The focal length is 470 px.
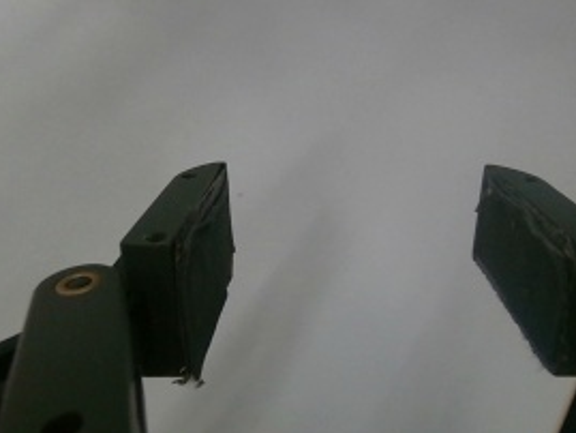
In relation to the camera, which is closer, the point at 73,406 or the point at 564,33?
the point at 73,406

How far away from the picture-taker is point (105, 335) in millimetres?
66

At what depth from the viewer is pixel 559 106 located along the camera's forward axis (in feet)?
0.647

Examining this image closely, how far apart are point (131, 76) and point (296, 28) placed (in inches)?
2.75

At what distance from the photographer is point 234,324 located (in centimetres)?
15.6

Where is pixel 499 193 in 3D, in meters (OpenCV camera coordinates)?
(0.045, -0.005, 0.095)

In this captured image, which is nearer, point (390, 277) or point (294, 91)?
point (390, 277)

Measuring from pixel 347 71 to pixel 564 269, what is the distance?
138mm

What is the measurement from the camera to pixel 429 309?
16.3 centimetres

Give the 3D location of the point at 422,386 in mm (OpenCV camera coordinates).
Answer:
(46, 57, 154)

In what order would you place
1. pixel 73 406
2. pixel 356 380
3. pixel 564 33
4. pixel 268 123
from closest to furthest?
1. pixel 73 406
2. pixel 356 380
3. pixel 268 123
4. pixel 564 33

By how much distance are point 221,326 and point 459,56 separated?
0.152m

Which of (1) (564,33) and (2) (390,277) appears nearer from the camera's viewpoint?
(2) (390,277)

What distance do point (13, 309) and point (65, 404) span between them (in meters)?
0.113

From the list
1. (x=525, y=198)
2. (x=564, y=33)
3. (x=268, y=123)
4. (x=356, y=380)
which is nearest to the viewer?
(x=525, y=198)

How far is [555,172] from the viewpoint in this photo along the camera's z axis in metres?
0.186

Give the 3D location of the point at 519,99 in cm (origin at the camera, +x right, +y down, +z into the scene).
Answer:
(10.2, -5.2, 19.6)

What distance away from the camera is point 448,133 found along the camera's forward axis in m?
0.187

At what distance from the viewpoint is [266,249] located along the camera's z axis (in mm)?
165

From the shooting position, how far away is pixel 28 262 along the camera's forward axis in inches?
6.16

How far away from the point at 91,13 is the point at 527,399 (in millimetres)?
219

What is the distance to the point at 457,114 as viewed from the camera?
0.624 feet
